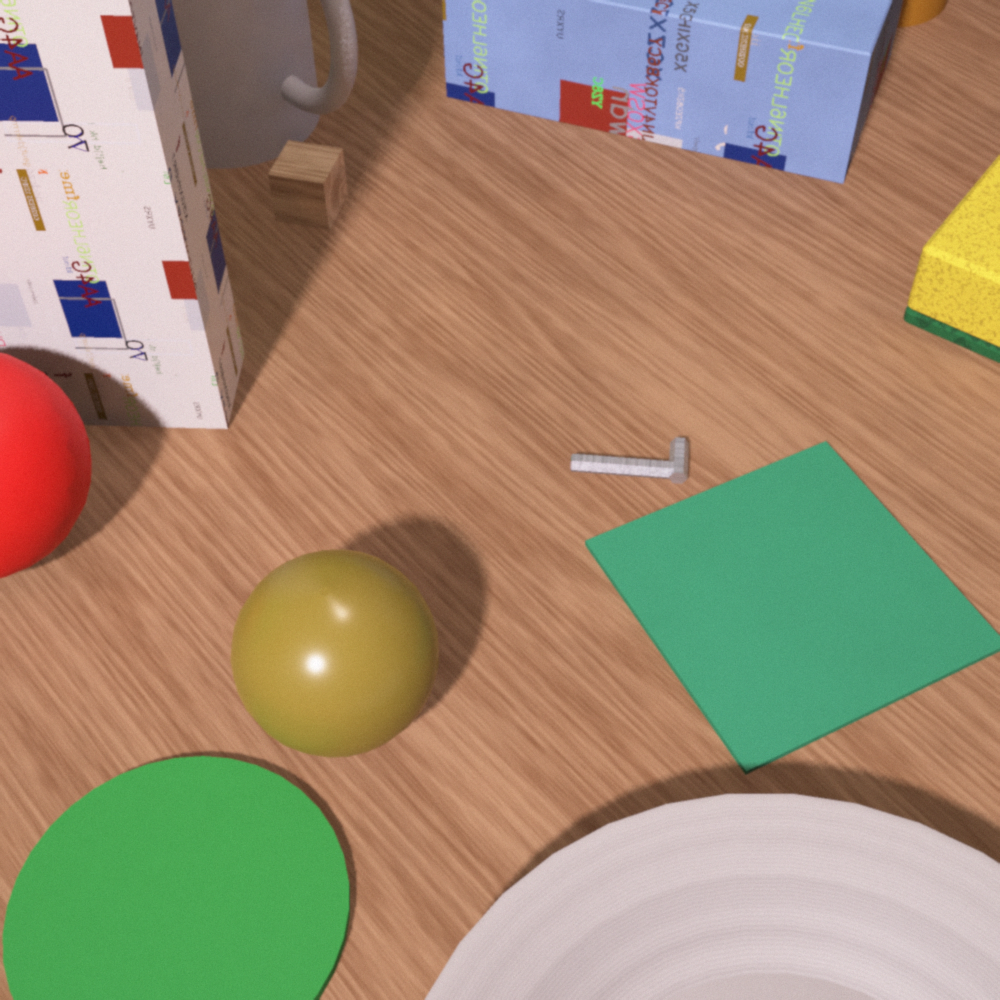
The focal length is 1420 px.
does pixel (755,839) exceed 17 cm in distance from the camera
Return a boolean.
true
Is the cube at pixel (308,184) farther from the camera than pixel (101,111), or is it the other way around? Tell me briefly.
I think the cube at pixel (308,184).
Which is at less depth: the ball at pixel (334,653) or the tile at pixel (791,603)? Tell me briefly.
Should be the ball.
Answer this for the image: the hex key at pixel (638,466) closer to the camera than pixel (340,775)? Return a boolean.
false
